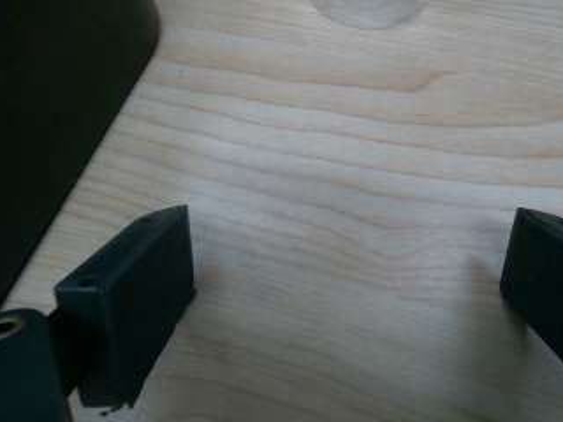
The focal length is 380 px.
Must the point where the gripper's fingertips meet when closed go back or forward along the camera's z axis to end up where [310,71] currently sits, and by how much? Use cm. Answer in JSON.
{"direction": "forward", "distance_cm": 2.4}

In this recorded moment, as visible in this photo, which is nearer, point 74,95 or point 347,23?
point 74,95

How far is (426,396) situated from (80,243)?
0.324 feet

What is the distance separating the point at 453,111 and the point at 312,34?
0.061 metres

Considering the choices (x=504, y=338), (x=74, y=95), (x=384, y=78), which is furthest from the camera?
(x=384, y=78)

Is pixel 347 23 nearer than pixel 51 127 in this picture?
No

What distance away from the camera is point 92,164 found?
0.123m

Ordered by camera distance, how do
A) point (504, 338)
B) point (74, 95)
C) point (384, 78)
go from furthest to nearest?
point (384, 78) > point (74, 95) > point (504, 338)

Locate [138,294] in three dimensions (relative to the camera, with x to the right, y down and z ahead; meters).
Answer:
(-0.024, 0.014, 0.067)

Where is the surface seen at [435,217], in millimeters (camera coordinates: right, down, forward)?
(44, 2, 106)

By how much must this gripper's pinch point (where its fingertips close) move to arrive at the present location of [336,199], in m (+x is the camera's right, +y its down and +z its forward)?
(-0.001, -0.010, -0.001)

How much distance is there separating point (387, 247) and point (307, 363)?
37 millimetres

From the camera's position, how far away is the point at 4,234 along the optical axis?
3.87 inches

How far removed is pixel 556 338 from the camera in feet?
0.229

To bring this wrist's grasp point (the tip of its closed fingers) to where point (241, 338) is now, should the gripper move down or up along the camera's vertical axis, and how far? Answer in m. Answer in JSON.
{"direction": "down", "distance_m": 0.025}

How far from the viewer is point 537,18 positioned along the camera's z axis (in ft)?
0.463

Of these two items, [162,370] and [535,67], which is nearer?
[162,370]

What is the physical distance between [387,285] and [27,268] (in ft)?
0.318

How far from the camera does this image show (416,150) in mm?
117

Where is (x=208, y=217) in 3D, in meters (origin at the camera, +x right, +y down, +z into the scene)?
(-0.021, 0.002, 0.111)

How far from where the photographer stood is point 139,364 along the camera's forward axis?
0.069 meters

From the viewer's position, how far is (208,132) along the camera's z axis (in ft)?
0.413

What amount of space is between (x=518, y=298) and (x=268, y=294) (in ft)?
0.195

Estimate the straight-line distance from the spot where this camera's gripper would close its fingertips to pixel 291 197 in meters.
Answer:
0.017

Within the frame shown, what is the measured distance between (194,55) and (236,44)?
0.053 feet

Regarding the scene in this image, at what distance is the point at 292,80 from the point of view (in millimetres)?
134

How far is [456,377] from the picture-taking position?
86mm
